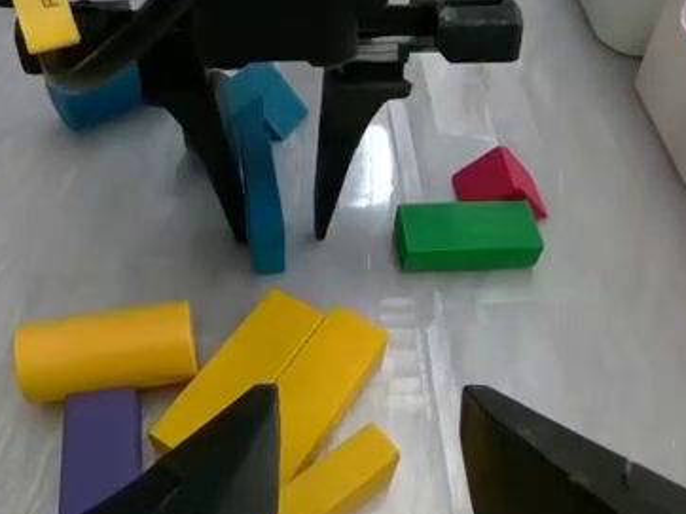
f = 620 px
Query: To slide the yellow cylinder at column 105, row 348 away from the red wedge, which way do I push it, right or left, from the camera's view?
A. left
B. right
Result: A. left
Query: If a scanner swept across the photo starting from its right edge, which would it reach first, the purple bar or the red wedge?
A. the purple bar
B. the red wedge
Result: B. the red wedge
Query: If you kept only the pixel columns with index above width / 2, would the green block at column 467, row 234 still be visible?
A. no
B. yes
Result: B. yes
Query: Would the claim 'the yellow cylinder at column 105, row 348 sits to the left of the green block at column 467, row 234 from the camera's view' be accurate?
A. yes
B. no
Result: A. yes
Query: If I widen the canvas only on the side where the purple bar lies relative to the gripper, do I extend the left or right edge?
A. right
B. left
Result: B. left
